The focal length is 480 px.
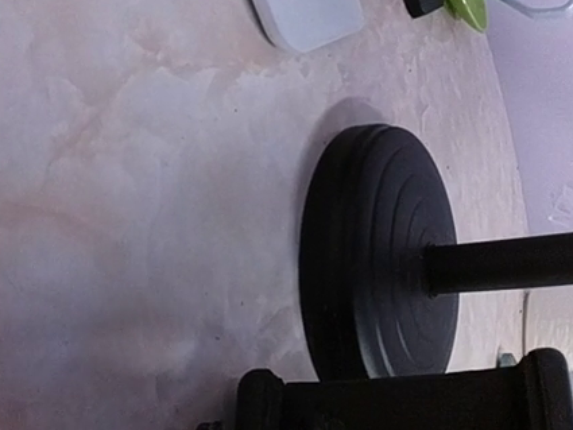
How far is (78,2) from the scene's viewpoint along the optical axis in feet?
0.276

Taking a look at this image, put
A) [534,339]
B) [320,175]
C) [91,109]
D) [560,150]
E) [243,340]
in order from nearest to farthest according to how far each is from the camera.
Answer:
[91,109]
[243,340]
[320,175]
[534,339]
[560,150]

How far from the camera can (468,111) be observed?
336mm

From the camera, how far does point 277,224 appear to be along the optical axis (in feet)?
0.429

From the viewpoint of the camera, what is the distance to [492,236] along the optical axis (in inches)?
14.13

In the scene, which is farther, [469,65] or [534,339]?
[534,339]

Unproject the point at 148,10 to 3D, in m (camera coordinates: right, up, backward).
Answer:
(-0.031, 0.047, -0.099)

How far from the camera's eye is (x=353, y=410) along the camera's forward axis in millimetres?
96

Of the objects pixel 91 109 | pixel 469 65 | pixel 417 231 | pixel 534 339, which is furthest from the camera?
pixel 534 339

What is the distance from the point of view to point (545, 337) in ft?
1.455

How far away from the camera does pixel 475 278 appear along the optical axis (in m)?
0.157

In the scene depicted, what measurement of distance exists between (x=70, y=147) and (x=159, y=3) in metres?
0.044

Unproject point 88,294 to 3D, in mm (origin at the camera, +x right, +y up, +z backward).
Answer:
(-36, -15, -82)

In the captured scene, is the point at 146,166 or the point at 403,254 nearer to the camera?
the point at 146,166

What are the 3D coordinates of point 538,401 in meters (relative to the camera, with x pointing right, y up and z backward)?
(0.052, -0.039, -0.084)

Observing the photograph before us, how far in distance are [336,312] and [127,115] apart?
79 mm

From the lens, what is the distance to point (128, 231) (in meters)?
0.091

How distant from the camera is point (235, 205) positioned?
117 millimetres

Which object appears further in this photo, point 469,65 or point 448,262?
point 469,65

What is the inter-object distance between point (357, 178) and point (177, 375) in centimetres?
8.1

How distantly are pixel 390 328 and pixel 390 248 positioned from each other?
25mm

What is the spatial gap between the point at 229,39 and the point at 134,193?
5.4 centimetres

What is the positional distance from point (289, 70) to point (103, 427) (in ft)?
0.368
